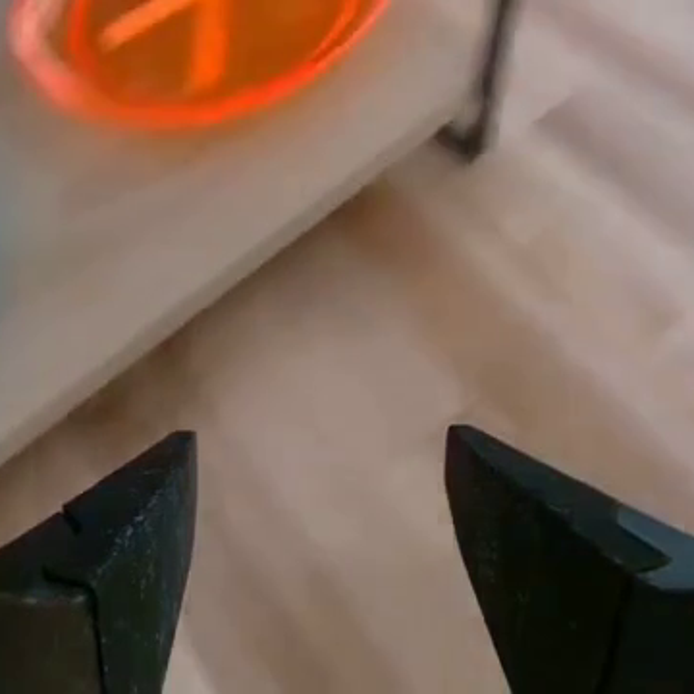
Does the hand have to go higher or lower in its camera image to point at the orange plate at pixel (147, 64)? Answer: up
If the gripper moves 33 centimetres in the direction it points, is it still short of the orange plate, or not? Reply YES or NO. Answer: NO
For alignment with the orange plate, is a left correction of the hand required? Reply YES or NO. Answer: YES
